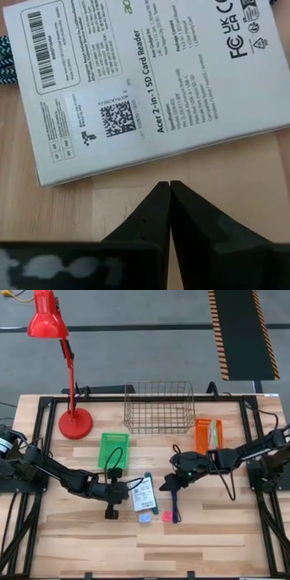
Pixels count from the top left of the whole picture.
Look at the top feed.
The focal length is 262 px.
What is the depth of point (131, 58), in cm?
11.1
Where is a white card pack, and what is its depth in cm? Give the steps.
Location: (154, 84)
Opposite edges: (22, 96), (278, 36)
Span in the image = sqrt((278 - 22)**2 + (96 - 36)**2) = 263 px
True span ~ 11.2 cm
Depth = focal length * true span / span in the image = 262 * 11.2 / 263 = 11.2 cm
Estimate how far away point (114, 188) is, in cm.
12.1
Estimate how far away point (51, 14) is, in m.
0.116
